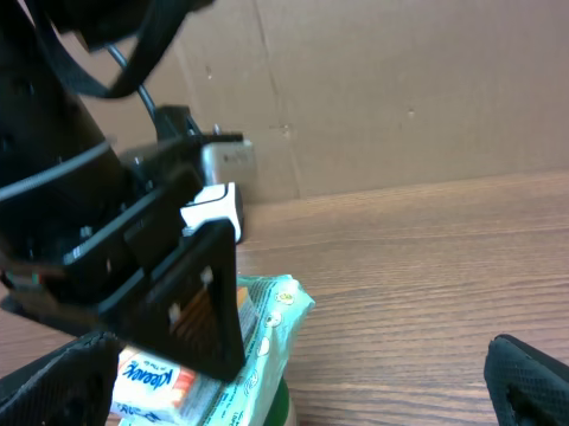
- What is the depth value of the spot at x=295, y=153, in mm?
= 626
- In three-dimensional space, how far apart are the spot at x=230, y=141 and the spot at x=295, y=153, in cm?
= 41.3
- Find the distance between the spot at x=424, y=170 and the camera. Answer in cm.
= 58.5
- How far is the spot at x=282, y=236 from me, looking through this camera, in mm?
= 550
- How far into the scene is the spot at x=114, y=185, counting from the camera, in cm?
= 15.2
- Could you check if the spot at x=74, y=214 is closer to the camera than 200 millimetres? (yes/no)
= Yes.
